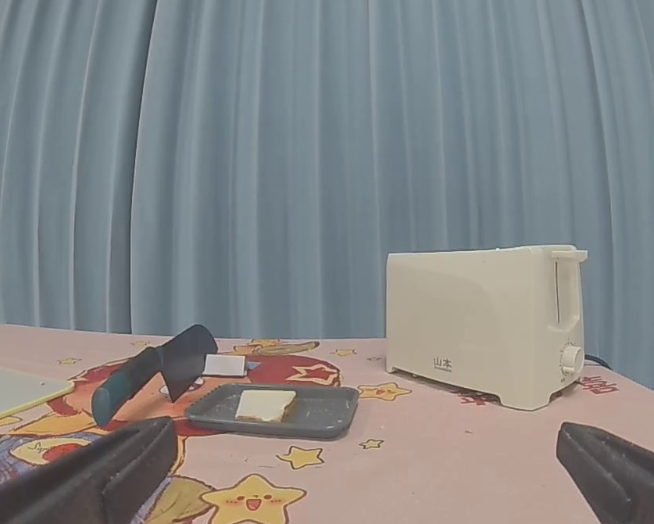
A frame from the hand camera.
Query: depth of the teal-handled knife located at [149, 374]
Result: Approx. 386 millimeters.
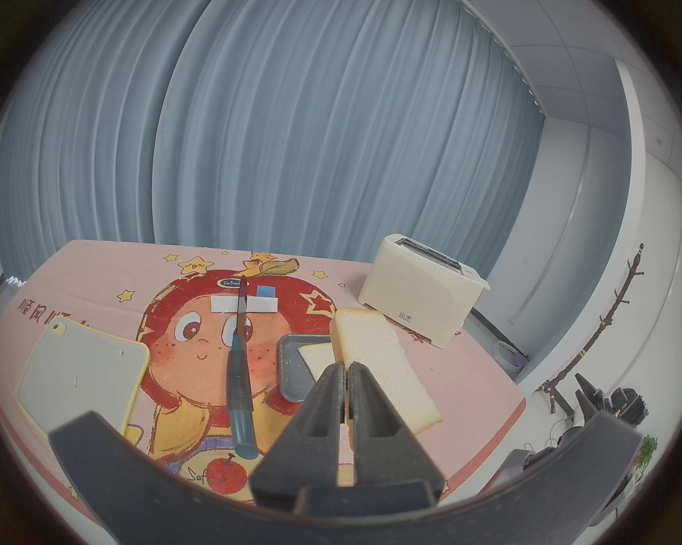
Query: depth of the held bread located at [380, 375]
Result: Approx. 86 millimeters.
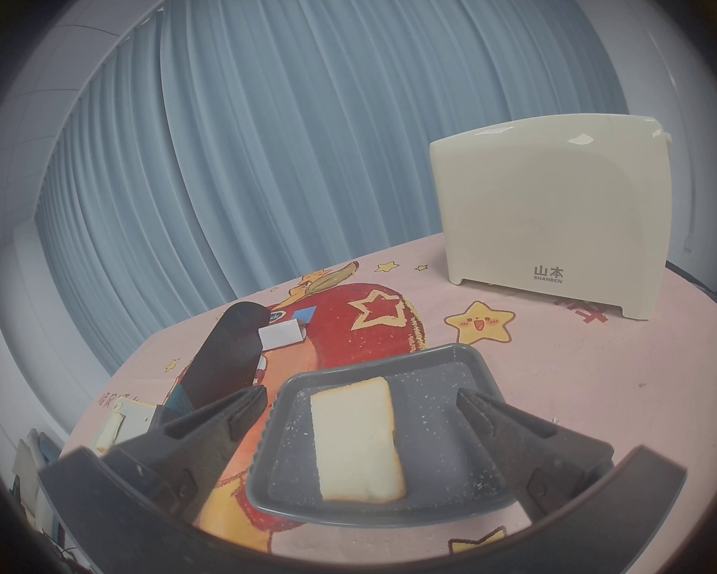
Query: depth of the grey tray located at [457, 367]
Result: Approx. 126 millimeters.
